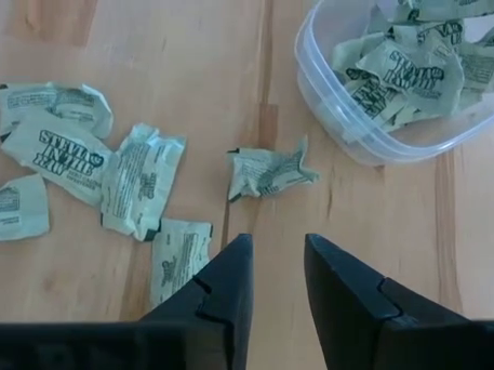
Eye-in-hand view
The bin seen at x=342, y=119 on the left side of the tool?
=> no
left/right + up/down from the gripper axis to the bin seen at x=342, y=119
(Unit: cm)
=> 3.0 cm to the right; 3.1 cm up
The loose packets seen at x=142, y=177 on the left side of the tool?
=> yes
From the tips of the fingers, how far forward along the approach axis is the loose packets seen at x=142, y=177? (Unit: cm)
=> 6.7 cm
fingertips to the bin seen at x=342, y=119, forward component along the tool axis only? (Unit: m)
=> 0.065 m
